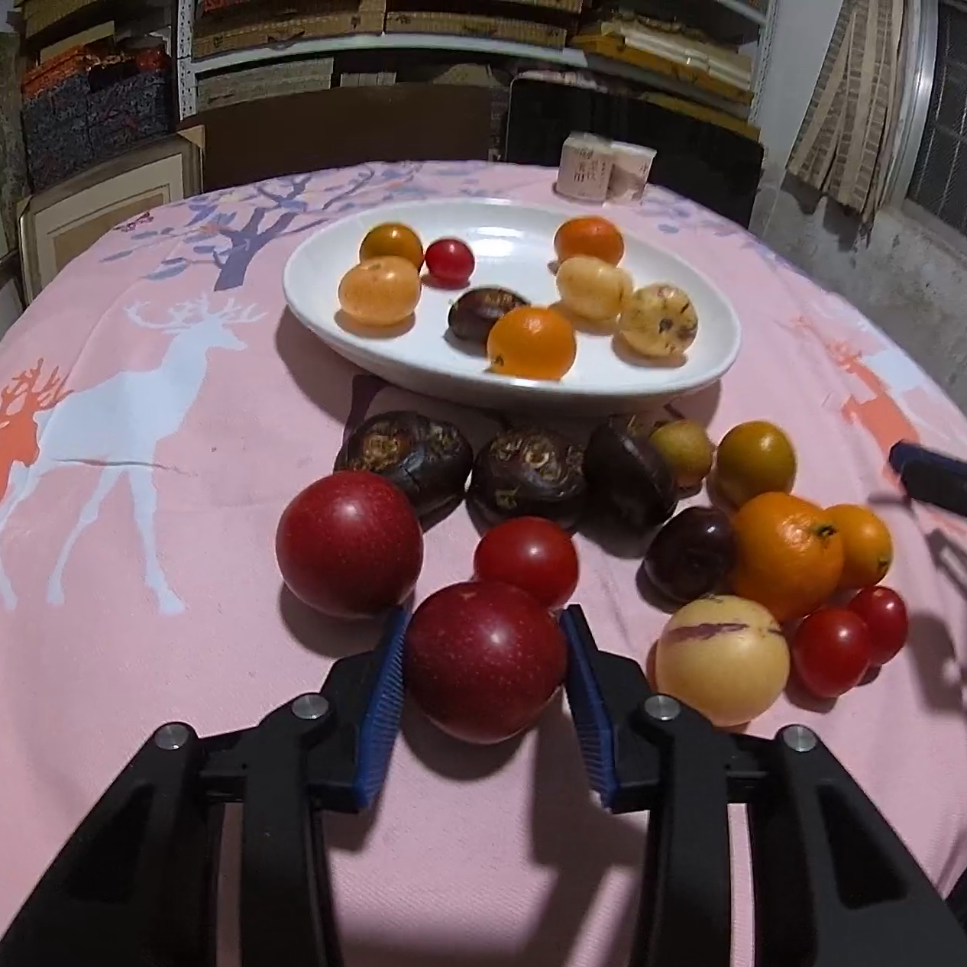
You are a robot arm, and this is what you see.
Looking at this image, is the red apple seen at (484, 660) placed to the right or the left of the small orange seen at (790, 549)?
left
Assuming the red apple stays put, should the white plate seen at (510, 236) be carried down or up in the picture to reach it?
down
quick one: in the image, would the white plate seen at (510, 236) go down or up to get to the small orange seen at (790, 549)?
down
